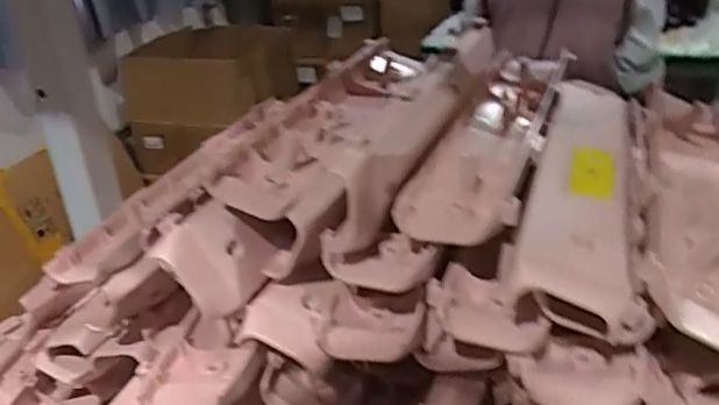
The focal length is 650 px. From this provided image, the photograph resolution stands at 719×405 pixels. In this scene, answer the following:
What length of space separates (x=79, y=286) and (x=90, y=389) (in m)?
0.075

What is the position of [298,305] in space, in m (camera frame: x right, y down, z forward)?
(-0.032, 0.054, 0.344)

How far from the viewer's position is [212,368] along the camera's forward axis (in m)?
0.341

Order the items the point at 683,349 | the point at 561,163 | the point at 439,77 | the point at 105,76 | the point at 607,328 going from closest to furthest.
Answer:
1. the point at 607,328
2. the point at 683,349
3. the point at 561,163
4. the point at 439,77
5. the point at 105,76

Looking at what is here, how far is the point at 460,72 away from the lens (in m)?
0.427

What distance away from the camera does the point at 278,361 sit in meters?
0.350

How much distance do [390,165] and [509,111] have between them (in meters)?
0.161

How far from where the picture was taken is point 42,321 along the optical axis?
0.450m

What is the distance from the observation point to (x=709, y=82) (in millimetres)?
1625

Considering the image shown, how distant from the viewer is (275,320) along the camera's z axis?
33.9 centimetres

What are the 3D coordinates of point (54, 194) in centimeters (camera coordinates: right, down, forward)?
(-93.5, -2.3, 200.4)

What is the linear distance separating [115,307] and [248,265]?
11.1 cm

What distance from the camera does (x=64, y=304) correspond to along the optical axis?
447 millimetres

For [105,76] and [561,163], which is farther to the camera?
[105,76]

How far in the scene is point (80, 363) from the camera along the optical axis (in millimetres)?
442

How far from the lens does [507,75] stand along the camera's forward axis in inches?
20.53

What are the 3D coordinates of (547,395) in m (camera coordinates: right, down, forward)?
(0.081, 0.083, 0.283)

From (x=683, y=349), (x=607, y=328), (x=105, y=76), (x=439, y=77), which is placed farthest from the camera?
(x=105, y=76)

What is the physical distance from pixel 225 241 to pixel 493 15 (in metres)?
1.308

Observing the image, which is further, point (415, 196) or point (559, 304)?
point (415, 196)

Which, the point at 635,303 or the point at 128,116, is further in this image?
the point at 128,116

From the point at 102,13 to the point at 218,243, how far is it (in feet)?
5.270

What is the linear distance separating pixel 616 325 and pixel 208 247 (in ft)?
0.643
